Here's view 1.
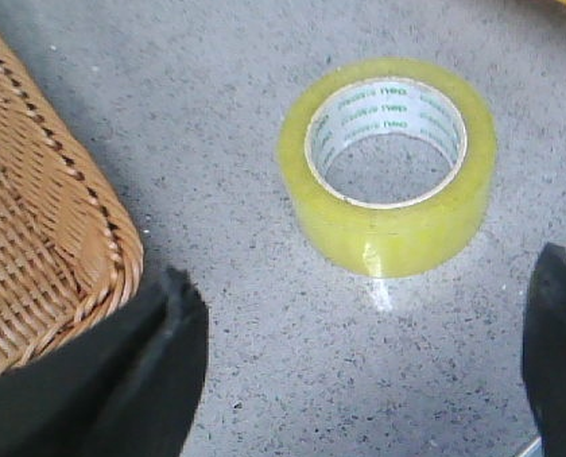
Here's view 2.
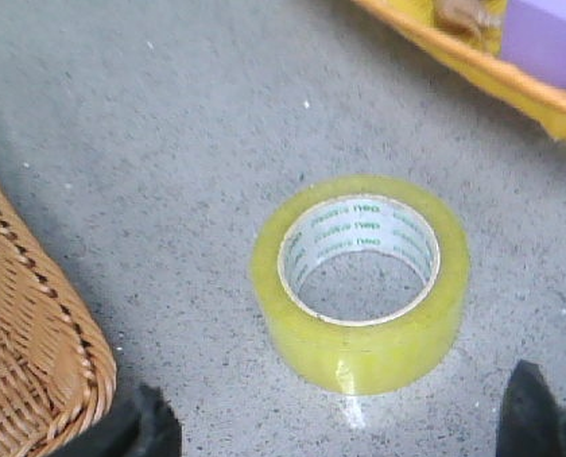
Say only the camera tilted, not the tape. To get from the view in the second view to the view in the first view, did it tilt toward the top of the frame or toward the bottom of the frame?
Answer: Toward the bottom of the frame
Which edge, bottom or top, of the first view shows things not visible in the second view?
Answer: Bottom
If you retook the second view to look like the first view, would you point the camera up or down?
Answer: Down
